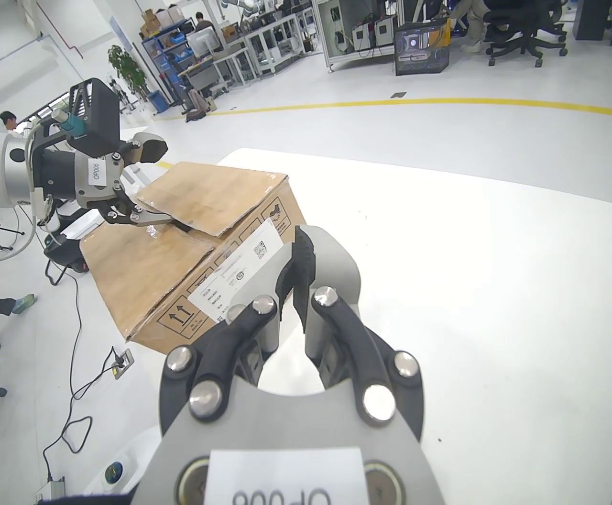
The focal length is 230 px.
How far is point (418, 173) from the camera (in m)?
0.437
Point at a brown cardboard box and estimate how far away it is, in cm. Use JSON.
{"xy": [145, 270], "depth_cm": 26.2}
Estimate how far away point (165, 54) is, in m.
4.461
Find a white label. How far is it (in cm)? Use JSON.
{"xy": [315, 476], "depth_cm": 4.7}
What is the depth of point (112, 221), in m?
0.286
